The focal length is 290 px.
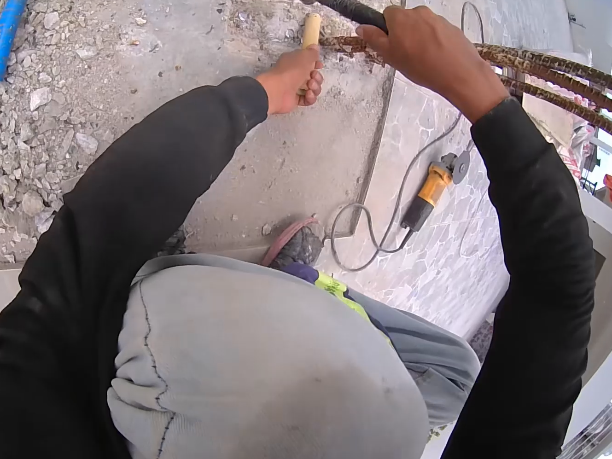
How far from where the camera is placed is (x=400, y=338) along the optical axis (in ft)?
1.206

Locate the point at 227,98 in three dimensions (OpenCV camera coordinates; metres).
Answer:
(-0.080, -0.140, 0.271)

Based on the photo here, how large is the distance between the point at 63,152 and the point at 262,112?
0.288m

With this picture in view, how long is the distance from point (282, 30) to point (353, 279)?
0.643 metres

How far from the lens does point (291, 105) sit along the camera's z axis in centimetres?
37.7

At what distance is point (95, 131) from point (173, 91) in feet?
0.434

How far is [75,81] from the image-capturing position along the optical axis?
0.250 metres

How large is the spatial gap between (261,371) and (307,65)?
0.384 meters

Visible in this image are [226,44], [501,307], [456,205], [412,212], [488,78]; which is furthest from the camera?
[456,205]

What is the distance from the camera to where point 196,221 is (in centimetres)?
47.7

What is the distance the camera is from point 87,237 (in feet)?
0.432

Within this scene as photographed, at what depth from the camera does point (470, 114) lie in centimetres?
19.7

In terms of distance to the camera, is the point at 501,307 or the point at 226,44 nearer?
the point at 501,307

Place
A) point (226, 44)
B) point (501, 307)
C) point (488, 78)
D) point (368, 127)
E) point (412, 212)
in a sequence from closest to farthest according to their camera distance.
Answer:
point (488, 78), point (501, 307), point (226, 44), point (368, 127), point (412, 212)

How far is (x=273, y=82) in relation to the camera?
320 millimetres

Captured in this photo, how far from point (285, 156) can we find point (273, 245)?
0.571 ft

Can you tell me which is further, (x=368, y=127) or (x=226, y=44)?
(x=368, y=127)

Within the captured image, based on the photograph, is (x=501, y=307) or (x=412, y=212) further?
(x=412, y=212)

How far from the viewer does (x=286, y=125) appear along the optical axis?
0.495 metres

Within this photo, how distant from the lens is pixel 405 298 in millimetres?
1113

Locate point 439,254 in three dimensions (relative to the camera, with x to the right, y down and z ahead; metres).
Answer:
(0.577, 0.105, 1.127)

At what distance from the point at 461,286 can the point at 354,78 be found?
1.699 m

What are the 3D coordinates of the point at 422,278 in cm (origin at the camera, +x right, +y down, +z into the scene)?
(49.6, 20.5, 112.5)
